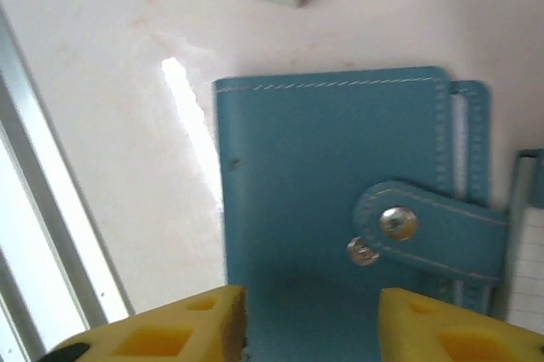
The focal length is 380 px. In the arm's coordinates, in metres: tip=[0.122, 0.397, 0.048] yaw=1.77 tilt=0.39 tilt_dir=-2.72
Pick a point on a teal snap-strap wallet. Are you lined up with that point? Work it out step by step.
Teal snap-strap wallet: pixel (329, 217)
Going straight down, the gripper lands at: (318, 273)
Error right in the picture ≈ 0.003 m
Error up in the picture ≈ 0.017 m
Picture right, in the arm's axes = (cos(yaw), sin(yaw)) = (cos(1.77), sin(1.77)) = (-0.198, 0.980)
Picture up, in the arm's axes = (-sin(yaw), cos(yaw)) = (-0.980, -0.198)
Move = error right * picture right + error up * picture up = 0.003 * (-0.198, 0.980) + 0.017 * (-0.980, -0.198) = (-0.017, 0.000) m
Target = tip + move = (0.122, 0.397) + (-0.017, 0.000) = (0.105, 0.397) m
Distance to move = sqrt((-0.017)^2 + 0.000^2) = 0.017 m
Lined up (within 0.02 m)? 0.017 < 0.02, so yes
